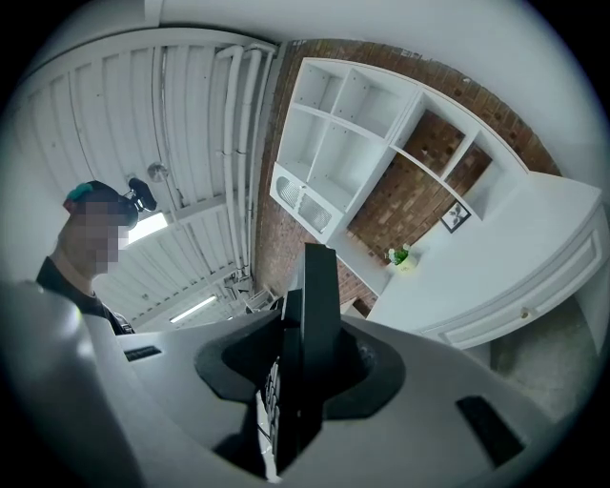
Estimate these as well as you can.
Estimate the distance from the camera to the spot at pixel [311, 174]. [cm] No need to be exact.
It's 85 centimeters away.
Next, the distance between the spot at pixel [435, 253] and the spot at pixel [386, 307]. [cm] No need to be exact.
Somewhere around 39 centimeters.
Which one's nearer, the spot at pixel [206, 284] or the spot at pixel [315, 168]?
The spot at pixel [315, 168] is nearer.
Please tell me the depth of the spot at pixel [191, 162] as seen from the camera. [cm] No need to be exact.
The spot at pixel [191, 162] sits about 129 centimeters away.
checking depth order, the spot at pixel [271, 252] or the spot at pixel [386, 307] nearer the camera?
It's the spot at pixel [386, 307].
distance from camera to the spot at pixel [435, 253] (cm)? No need to be exact.
62 centimeters or so.
Quick check: how far is the spot at pixel [206, 284] from the spot at pixel [271, 252] (cm)? No need to be exact.
It comes to 198 centimeters.
